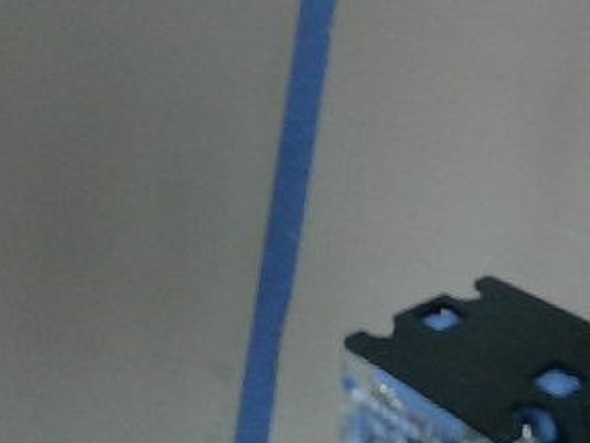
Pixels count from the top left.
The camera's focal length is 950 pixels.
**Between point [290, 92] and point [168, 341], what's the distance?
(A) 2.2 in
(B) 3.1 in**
B

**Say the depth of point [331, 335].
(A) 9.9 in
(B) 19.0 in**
A

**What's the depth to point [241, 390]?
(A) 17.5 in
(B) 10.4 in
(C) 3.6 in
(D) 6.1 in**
B

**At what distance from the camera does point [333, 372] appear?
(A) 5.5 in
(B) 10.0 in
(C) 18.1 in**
B

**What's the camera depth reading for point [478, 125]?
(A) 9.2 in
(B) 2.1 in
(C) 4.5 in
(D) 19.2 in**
A

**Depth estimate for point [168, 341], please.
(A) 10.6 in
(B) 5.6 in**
A

